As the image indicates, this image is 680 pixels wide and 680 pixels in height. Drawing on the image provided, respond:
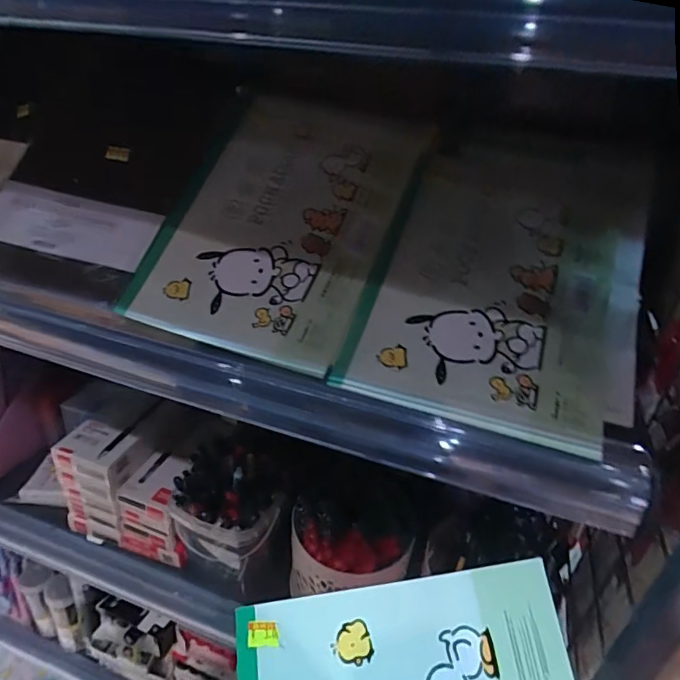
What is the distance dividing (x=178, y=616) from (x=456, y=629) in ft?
1.360

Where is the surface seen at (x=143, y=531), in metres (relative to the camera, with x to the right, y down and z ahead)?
(-0.227, 0.221, 0.558)

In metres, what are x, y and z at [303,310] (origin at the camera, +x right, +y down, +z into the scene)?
(-0.029, -0.023, 0.377)

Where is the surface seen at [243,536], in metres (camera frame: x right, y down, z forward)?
(-0.099, 0.200, 0.493)

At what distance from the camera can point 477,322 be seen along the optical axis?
0.365 m

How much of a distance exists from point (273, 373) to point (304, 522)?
8.12 inches

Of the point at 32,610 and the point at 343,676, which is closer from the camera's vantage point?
the point at 343,676

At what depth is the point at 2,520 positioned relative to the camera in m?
0.608

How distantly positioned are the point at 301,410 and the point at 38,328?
0.791 ft

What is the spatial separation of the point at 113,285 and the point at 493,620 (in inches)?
14.33

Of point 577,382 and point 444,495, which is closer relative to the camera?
point 577,382

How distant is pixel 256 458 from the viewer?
54.6 cm

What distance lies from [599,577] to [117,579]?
0.514 meters

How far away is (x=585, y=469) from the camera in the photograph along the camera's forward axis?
0.299m

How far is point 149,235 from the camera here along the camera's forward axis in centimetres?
41.2

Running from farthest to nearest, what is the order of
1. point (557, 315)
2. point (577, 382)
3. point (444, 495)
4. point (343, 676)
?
point (444, 495) → point (557, 315) → point (577, 382) → point (343, 676)

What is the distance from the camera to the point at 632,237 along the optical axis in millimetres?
395

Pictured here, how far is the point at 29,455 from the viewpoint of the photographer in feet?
2.200

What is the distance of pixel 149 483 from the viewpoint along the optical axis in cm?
55.9

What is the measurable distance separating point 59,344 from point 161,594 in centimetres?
32.9

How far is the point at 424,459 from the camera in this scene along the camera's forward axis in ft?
1.088

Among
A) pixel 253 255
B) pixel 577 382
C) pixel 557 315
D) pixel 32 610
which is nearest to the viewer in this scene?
pixel 577 382

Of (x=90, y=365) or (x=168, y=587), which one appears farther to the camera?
(x=168, y=587)
